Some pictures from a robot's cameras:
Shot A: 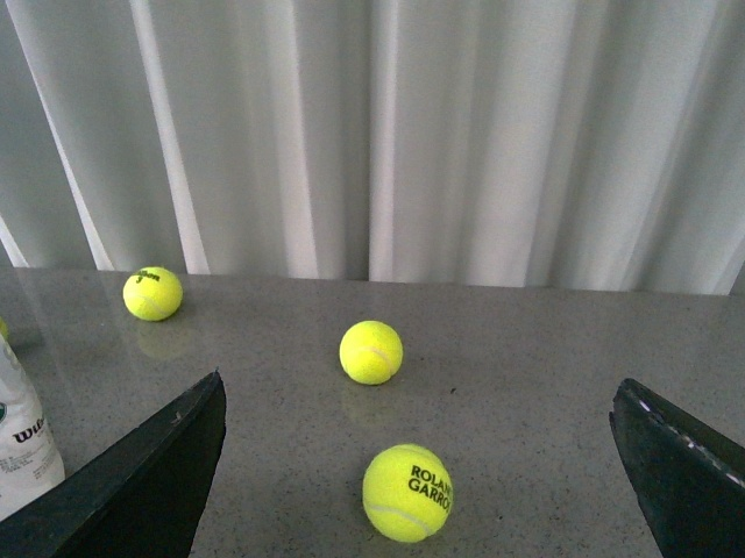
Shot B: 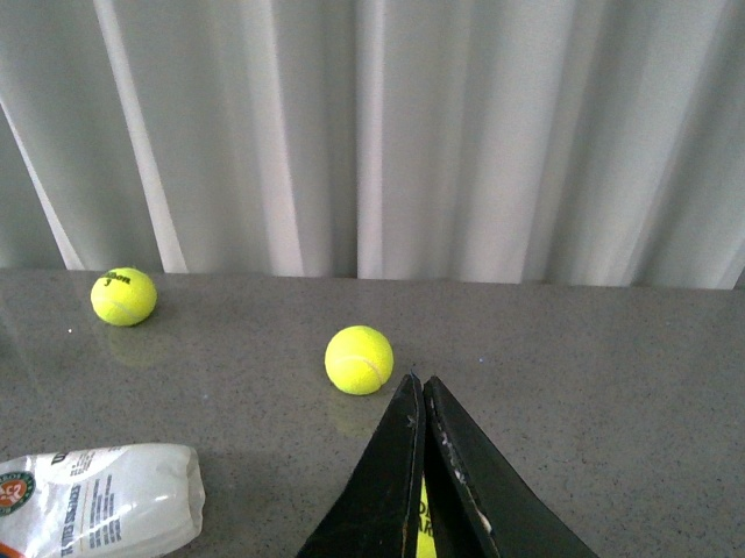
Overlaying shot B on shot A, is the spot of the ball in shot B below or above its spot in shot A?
above

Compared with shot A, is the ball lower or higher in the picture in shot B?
higher

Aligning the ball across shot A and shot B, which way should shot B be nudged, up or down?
down

